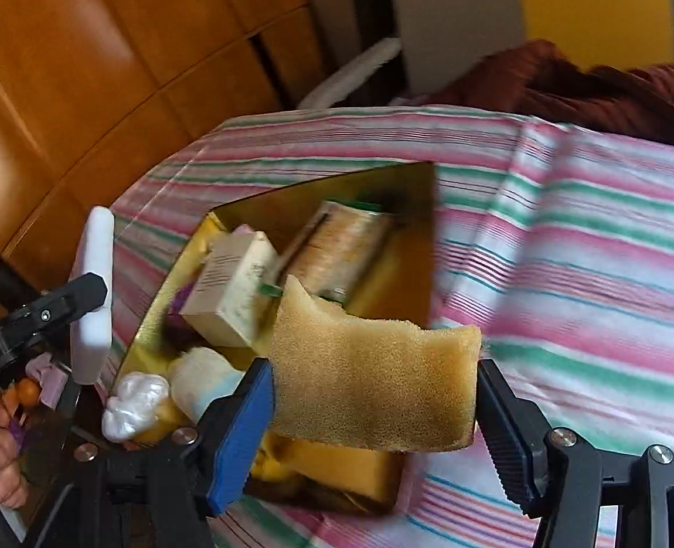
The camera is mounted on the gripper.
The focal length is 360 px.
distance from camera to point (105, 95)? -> approximately 73.8 centimetres
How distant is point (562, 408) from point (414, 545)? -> approximately 12.1 centimetres
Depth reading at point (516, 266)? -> approximately 26.3 centimetres
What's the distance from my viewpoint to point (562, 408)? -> approximately 17.7 centimetres
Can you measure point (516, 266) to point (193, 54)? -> approximately 109.7 centimetres
